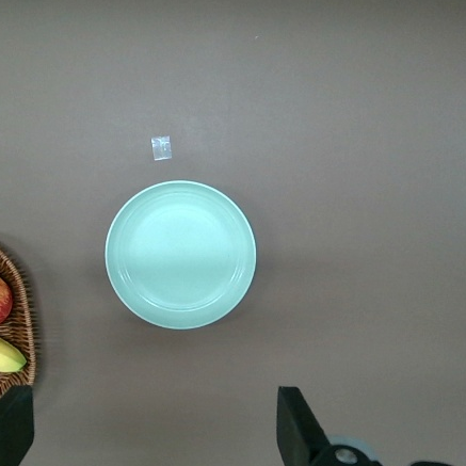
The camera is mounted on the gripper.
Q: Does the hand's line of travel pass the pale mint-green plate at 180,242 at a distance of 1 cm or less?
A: No
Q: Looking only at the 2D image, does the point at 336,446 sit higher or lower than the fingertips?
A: Lower
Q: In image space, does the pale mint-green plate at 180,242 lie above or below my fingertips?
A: Above
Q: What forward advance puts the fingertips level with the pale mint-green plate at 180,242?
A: 15.7 in
